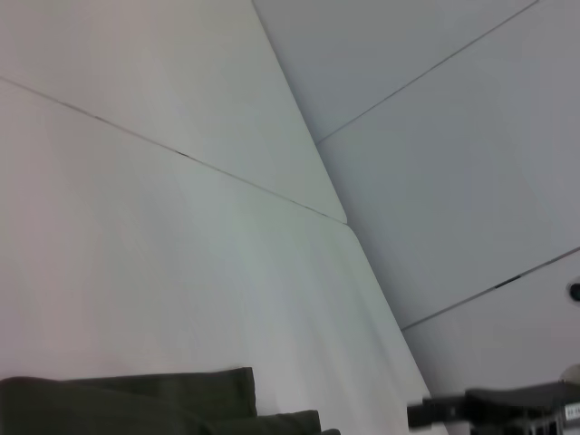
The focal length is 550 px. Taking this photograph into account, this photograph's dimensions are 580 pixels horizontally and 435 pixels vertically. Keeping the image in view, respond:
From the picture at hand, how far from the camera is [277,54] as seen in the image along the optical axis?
109.7 cm

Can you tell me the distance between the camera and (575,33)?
85.1 centimetres

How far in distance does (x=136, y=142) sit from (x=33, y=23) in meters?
0.125

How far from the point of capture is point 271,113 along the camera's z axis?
35.05 inches

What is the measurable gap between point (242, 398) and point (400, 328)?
55.1cm

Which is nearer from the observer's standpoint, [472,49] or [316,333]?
[316,333]

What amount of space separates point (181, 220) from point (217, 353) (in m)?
0.127

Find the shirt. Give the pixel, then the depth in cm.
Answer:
(137, 402), 31.4 cm

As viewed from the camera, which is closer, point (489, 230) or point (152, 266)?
point (152, 266)

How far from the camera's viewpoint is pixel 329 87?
1037mm

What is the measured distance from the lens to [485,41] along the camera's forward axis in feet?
2.993

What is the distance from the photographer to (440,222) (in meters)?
0.909

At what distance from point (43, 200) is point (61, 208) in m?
0.013

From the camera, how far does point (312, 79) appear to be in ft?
3.463

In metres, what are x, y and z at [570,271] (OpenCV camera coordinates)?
(0.419, 0.074, 0.815)

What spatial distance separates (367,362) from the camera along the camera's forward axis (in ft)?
2.323

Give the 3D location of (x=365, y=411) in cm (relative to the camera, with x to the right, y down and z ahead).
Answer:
(9.2, 21.6, 62.7)
